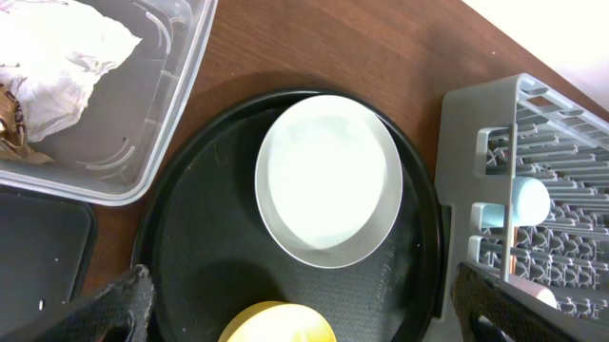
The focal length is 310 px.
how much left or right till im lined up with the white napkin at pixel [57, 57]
18.0 cm to the left
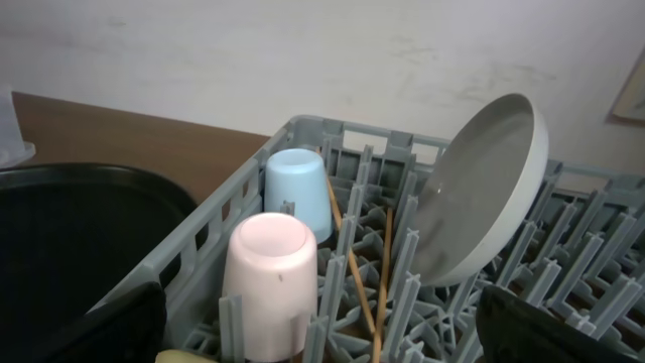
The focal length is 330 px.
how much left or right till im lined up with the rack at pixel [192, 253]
9.3 cm to the left
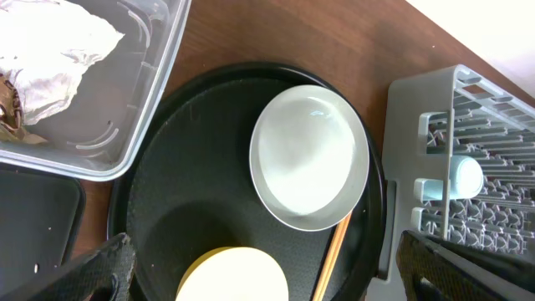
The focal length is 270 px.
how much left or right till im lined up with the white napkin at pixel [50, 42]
17.9 cm to the left
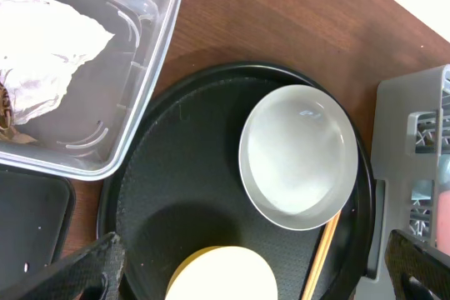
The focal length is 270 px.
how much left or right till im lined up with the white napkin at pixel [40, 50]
17.9 cm to the left
